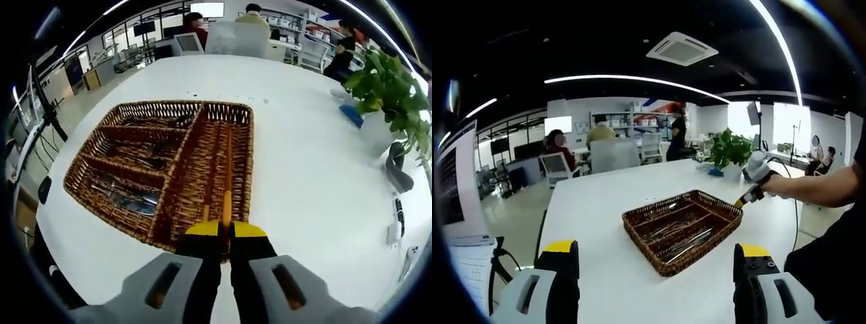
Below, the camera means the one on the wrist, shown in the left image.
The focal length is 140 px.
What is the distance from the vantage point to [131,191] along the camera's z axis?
0.195 m

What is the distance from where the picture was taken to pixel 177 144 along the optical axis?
0.789 ft

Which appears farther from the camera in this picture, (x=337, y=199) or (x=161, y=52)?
(x=161, y=52)

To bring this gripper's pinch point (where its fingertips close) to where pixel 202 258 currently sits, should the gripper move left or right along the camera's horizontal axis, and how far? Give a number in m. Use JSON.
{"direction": "left", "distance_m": 0.022}

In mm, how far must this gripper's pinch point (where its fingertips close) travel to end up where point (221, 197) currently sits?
69

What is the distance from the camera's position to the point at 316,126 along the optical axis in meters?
0.310

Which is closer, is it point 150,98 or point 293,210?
point 293,210

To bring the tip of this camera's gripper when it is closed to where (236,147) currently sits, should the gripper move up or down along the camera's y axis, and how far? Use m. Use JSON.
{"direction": "up", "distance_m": 0.071}

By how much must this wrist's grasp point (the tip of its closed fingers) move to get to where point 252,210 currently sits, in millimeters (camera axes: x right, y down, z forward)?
(29, 21, 61)

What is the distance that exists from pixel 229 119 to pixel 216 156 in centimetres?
9.2

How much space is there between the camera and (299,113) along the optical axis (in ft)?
1.114

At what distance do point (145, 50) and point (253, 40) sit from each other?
4.903 meters

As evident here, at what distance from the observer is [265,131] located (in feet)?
0.943

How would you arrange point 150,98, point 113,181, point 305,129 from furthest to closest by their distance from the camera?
point 150,98, point 305,129, point 113,181

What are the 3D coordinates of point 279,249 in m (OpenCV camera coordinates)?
(0.076, 0.126, 0.152)

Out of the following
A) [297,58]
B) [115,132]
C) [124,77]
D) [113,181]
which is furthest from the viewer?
[124,77]

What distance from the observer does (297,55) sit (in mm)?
1653

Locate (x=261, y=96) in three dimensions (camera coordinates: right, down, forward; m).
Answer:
(0.111, -0.176, 0.380)

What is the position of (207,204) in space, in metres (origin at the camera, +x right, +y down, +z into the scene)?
(-0.022, 0.065, 0.190)

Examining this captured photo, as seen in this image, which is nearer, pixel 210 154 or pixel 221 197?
pixel 221 197

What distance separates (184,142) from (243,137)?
11.8cm

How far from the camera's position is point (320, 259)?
132 millimetres

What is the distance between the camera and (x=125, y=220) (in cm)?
16.4

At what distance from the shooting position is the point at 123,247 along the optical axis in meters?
0.142

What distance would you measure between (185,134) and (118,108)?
0.251 m

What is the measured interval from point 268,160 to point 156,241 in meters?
0.212

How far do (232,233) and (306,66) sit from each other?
107.12 inches
